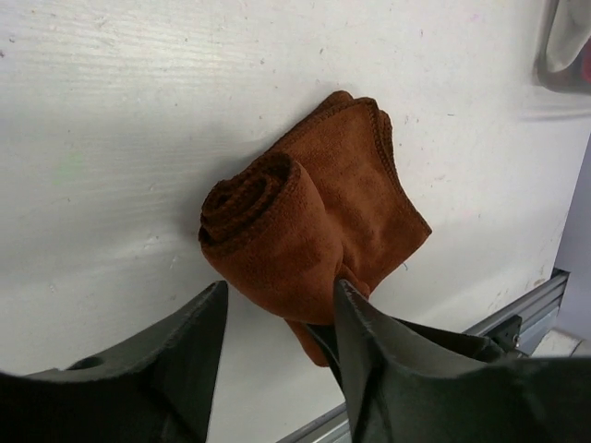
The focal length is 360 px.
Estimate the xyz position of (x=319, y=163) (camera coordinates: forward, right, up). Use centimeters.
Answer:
(23.3, 1.1, 3.9)

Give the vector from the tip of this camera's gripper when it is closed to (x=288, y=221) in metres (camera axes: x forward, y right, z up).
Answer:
(0.041, 0.001, 0.026)

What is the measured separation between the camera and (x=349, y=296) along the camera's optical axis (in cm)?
11.9

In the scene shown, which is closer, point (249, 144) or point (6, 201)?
point (6, 201)

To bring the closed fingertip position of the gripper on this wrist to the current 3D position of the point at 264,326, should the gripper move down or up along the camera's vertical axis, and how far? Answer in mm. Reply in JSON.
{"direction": "down", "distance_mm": 49}

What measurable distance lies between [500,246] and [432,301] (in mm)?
146

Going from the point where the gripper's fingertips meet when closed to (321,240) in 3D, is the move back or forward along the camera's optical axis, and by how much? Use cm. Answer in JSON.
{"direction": "forward", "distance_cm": 5.9}

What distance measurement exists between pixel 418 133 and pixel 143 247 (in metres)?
0.23

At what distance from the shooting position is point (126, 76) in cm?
16.6

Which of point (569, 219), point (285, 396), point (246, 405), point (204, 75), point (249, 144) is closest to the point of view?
point (204, 75)

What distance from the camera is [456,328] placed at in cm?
45.9

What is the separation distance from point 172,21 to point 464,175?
30.7 cm

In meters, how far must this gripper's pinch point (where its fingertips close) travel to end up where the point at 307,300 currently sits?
0.06

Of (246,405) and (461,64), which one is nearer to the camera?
(246,405)

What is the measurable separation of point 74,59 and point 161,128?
0.04 m

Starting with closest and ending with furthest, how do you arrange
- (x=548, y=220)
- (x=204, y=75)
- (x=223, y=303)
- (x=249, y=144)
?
(x=223, y=303), (x=204, y=75), (x=249, y=144), (x=548, y=220)

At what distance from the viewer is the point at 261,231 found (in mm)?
183

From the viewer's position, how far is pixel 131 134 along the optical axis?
0.17 metres

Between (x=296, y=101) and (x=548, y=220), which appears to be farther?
(x=548, y=220)

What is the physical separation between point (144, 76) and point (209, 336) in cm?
13.0

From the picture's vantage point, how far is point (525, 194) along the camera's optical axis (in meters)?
0.47

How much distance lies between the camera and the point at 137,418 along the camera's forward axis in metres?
0.06

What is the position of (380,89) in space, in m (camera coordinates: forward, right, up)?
(0.265, 0.059, 0.100)

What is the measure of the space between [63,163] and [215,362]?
11.5 cm

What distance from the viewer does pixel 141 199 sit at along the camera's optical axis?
18.5 centimetres

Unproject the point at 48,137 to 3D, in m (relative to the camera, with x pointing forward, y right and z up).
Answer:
(0.155, -0.110, 0.038)

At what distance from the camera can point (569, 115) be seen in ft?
1.61
